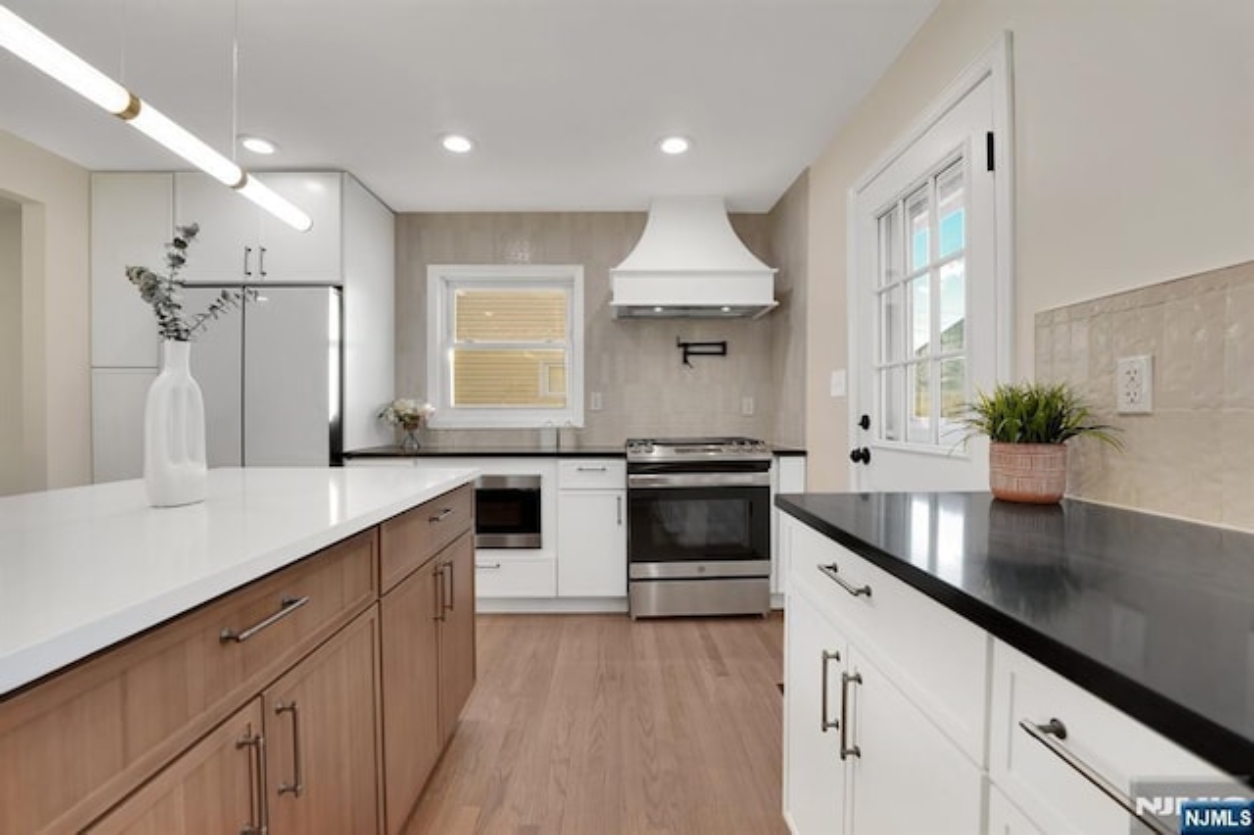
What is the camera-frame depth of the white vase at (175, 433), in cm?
128.4
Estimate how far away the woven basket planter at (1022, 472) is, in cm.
126.7
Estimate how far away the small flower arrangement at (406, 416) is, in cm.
351.4
